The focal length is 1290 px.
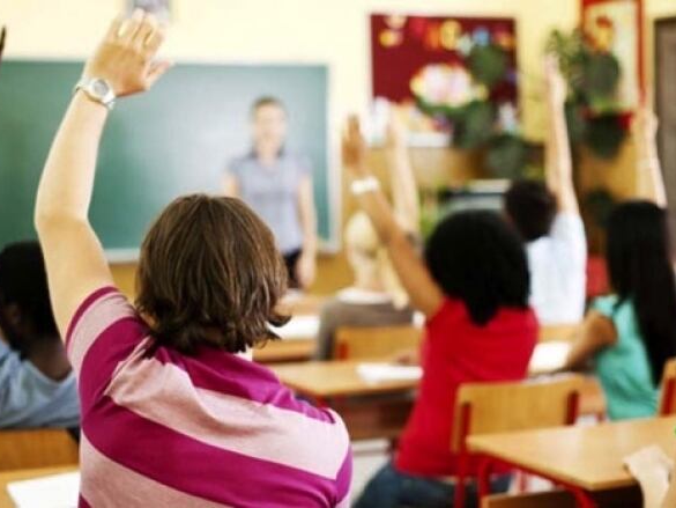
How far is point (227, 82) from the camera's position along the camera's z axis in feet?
27.7

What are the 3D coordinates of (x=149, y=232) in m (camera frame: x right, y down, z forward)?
(-0.27, -0.03, 1.84)

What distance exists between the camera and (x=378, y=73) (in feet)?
29.8

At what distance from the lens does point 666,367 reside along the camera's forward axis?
146 inches

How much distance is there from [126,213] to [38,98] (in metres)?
0.93

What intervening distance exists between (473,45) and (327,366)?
5.30 metres

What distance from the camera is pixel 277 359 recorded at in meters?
5.46

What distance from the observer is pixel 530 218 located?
17.0 feet

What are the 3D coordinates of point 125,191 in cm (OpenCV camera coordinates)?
(-136, -40, 828)

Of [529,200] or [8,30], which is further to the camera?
[8,30]

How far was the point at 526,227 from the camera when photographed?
205 inches

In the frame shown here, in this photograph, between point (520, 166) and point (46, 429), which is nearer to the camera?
point (46, 429)

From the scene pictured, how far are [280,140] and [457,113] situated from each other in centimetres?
164

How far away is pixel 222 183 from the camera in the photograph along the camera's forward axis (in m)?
8.44

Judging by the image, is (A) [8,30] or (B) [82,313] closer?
(B) [82,313]

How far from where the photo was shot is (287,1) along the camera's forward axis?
8743 mm

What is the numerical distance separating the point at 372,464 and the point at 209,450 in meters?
4.71

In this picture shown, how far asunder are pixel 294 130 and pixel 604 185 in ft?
7.52

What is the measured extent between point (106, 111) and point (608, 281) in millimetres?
2428

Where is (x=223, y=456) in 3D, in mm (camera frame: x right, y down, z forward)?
(-158, 278, 1776)

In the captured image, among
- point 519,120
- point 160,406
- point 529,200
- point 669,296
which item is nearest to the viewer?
point 160,406

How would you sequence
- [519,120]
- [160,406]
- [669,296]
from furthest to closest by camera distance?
[519,120], [669,296], [160,406]

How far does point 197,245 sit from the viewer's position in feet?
5.88
